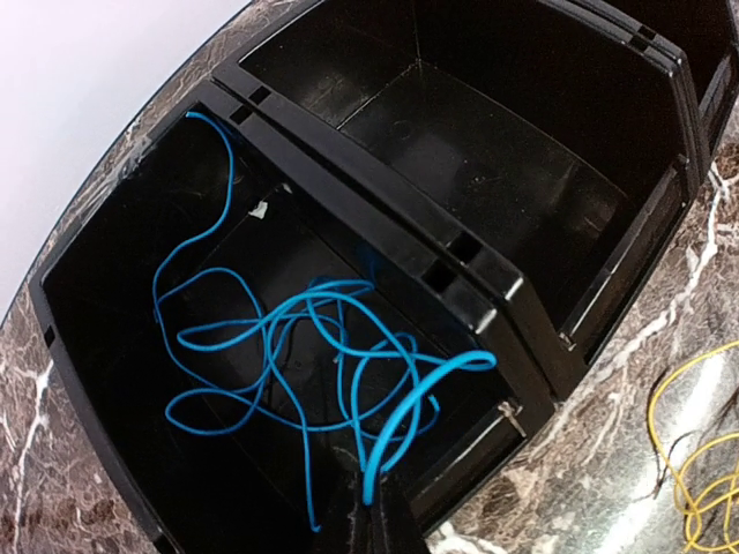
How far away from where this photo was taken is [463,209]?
0.596 ft

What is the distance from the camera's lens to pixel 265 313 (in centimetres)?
18.6

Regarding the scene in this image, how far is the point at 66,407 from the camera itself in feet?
0.66

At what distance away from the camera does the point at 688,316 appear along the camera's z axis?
0.14 metres

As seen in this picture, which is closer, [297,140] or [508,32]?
[297,140]

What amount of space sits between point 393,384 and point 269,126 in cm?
11.4

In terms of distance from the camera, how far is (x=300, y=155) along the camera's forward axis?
11.5 centimetres

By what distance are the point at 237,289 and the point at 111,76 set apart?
226 mm

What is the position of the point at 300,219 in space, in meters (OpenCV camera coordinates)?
(-0.029, -0.029, 0.194)

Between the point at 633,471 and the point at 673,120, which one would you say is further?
the point at 633,471

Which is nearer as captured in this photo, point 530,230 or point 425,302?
point 425,302

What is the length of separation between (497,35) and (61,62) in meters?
0.29

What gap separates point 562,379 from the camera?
115 mm

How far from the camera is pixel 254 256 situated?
0.644ft

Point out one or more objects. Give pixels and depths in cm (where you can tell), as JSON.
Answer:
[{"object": "blue cable", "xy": [409, 406]}, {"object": "yellow cable", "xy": [694, 509]}, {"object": "black tray", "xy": [381, 218], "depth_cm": 10.4}]

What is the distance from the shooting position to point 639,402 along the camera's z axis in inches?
5.56

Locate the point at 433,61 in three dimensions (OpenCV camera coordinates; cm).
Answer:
(4.3, -12.7, 20.6)

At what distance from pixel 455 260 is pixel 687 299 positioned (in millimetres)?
147
